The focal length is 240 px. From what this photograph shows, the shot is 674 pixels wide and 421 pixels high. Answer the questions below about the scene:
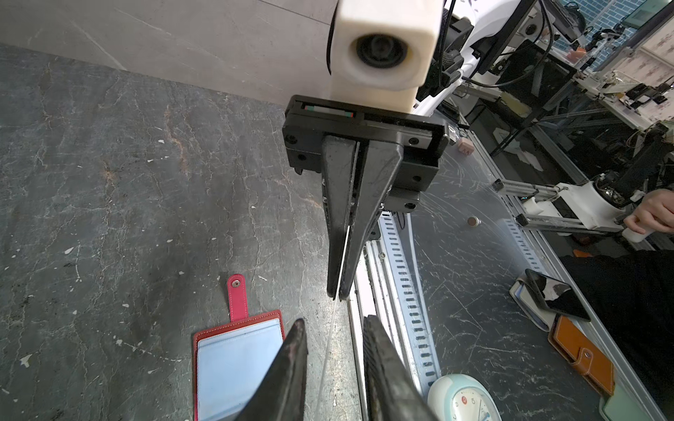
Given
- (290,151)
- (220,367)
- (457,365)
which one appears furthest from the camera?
(457,365)

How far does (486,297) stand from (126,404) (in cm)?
55.1

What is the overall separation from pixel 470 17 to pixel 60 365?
0.55 m

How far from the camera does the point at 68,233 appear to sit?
1.001ft

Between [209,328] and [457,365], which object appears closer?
[209,328]

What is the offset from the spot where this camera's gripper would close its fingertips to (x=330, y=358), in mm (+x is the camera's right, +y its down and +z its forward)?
(-7, 150, 224)

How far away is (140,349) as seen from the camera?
10.43 inches

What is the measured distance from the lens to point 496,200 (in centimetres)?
66.0

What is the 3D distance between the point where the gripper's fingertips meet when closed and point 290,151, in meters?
0.11

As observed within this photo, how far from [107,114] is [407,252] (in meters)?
0.60

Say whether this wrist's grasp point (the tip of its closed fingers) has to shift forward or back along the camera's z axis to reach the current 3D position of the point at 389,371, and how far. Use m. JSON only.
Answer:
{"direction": "back", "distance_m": 0.028}

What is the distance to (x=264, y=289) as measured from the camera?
34.2 centimetres

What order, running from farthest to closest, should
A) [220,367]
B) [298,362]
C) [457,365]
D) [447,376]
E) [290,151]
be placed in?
[457,365] → [447,376] → [220,367] → [290,151] → [298,362]

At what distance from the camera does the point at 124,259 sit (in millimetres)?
309

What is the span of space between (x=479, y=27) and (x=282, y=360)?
0.40 metres

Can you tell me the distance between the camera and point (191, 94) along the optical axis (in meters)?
0.52

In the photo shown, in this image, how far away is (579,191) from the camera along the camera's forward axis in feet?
2.41

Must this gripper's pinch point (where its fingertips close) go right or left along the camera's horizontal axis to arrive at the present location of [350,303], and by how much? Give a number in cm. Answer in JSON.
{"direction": "right", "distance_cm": 2.3}

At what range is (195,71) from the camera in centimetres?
57.3

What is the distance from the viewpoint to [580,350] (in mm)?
434

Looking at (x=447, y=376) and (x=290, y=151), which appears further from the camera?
(x=447, y=376)

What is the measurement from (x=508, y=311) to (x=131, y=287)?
61.9cm

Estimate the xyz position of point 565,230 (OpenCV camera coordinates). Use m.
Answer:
(0.653, 0.083, 0.673)

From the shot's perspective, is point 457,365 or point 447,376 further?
point 457,365

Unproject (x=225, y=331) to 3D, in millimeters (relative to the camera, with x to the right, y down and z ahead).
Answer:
(-138, 153, 294)

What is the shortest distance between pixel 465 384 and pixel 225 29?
2.453 ft

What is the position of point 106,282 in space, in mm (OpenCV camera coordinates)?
(-282, 95, 289)
